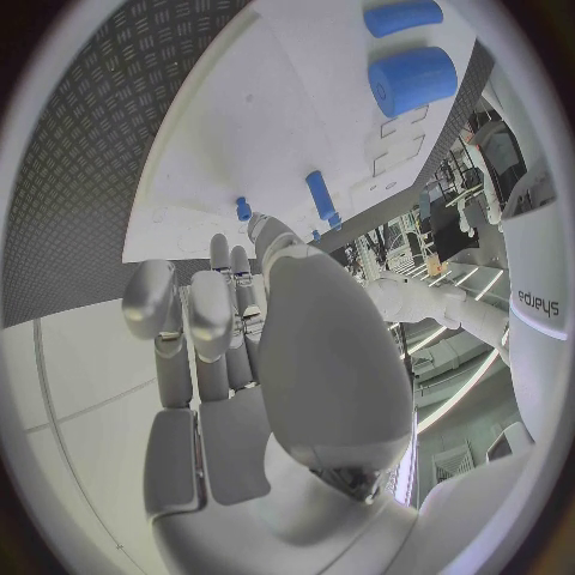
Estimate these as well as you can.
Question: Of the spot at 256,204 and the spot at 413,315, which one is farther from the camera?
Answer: The spot at 413,315.

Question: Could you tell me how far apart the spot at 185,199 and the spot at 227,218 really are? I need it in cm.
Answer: 6.1 cm.

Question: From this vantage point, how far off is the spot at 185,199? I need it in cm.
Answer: 12.1 cm.

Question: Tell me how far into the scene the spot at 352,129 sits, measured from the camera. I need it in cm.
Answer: 11.0 cm.

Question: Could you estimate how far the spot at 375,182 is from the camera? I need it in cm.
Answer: 21.0 cm.

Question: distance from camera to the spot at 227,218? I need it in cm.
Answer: 17.8 cm.

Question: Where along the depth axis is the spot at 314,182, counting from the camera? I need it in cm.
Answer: 14.1 cm.

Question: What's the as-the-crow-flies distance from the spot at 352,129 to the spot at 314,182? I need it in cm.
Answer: 5.6 cm.

